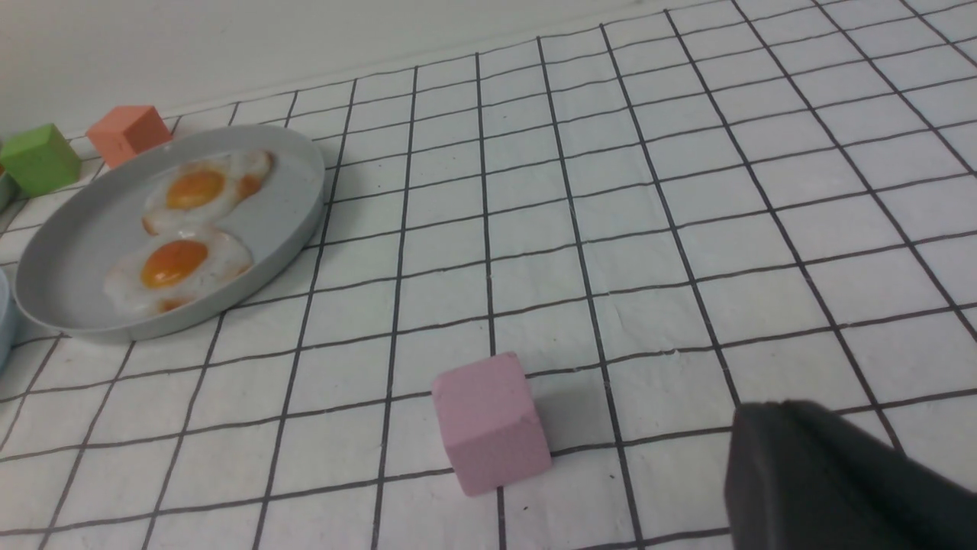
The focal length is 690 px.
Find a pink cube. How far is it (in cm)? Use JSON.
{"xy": [493, 436], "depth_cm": 24.3}
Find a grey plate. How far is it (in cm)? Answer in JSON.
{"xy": [93, 231], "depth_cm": 44.5}
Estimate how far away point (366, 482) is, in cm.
27.8
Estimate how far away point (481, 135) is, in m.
0.445
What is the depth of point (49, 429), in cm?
33.4
